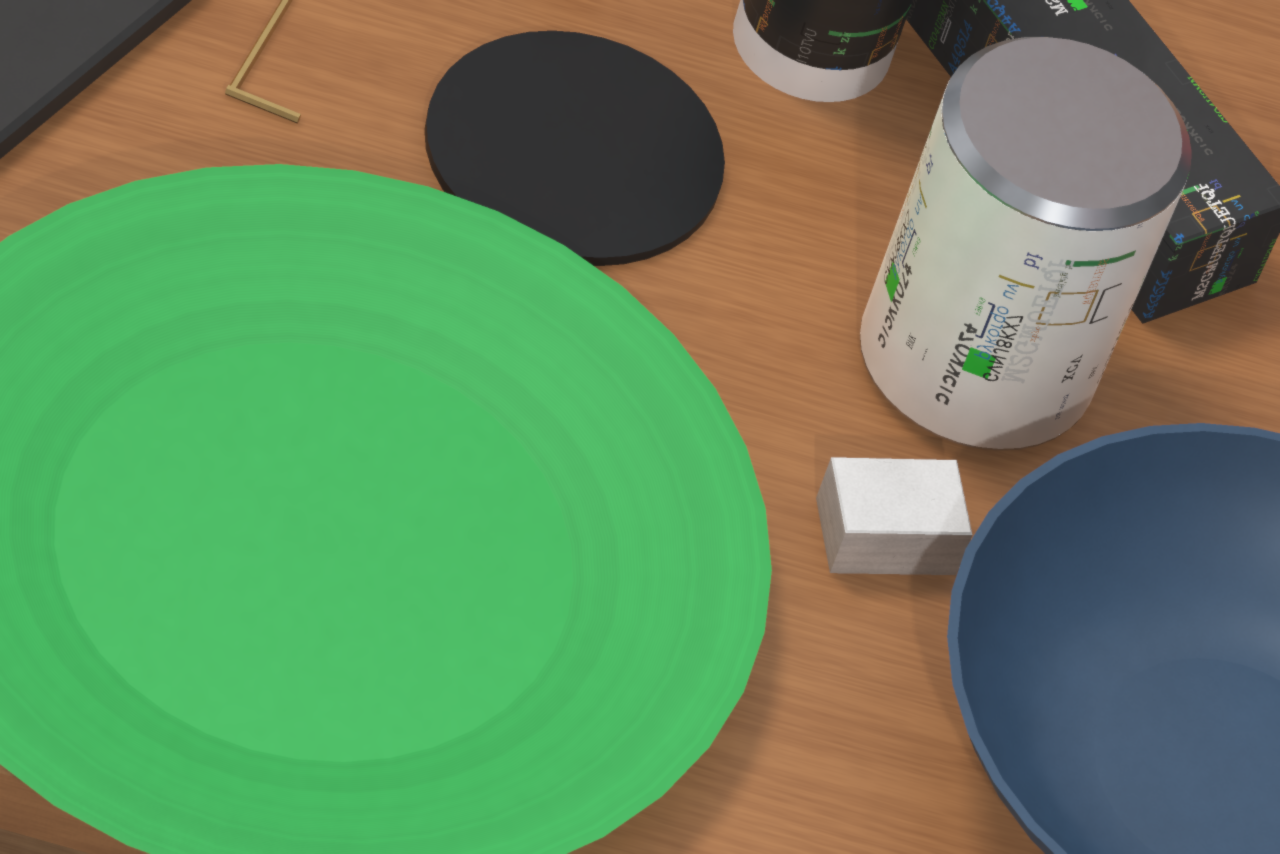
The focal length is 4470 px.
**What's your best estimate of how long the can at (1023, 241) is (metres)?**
0.13

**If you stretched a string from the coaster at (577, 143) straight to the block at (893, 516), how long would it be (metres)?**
0.17

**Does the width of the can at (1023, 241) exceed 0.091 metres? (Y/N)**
N

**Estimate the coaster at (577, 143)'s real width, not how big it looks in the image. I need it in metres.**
0.09

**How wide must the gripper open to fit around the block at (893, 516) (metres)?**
0.04

